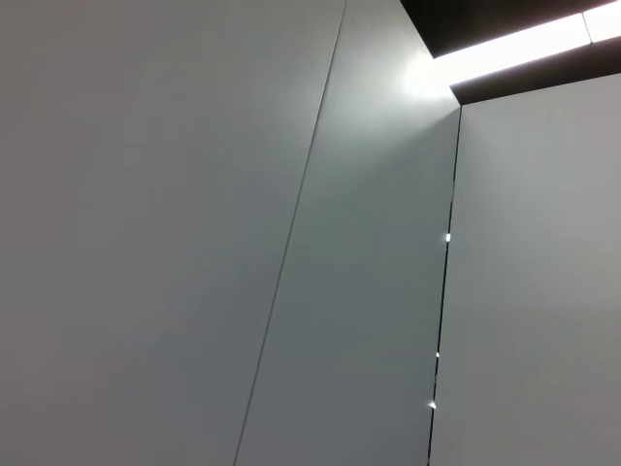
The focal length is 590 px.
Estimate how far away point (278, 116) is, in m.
0.645
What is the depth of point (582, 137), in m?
1.015
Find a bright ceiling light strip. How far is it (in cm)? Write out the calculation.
Pixel: (514, 44)
Edges: (526, 29), (536, 59)
Size in pixels = sqrt((536 - 526)^2 + (59 - 29)^2) = 32 px
Real size ≈ 13.7 cm
Depth = focal length * real size / size in pixels = 590 * 13.7 / 32 = 252.6 cm
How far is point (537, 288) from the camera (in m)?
0.933
